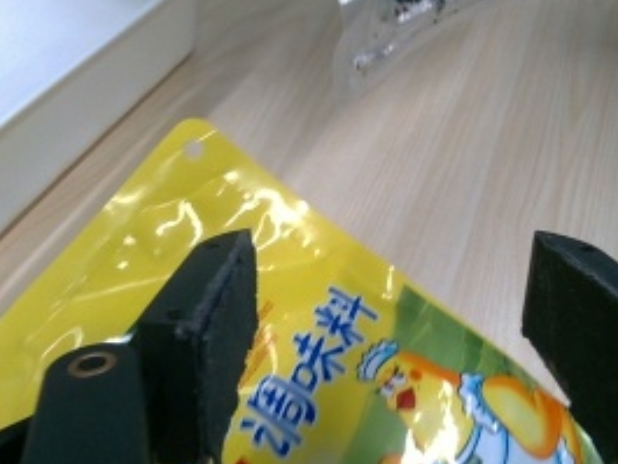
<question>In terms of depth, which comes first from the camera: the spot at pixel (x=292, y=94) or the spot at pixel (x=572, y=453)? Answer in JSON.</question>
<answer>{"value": "spot at pixel (x=572, y=453)"}</answer>
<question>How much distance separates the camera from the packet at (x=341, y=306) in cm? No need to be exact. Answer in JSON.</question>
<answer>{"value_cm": 18}</answer>
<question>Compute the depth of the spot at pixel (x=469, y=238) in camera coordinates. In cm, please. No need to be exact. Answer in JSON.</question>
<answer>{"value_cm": 22}</answer>
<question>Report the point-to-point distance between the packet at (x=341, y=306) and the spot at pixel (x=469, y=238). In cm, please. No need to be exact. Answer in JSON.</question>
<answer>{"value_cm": 8}</answer>
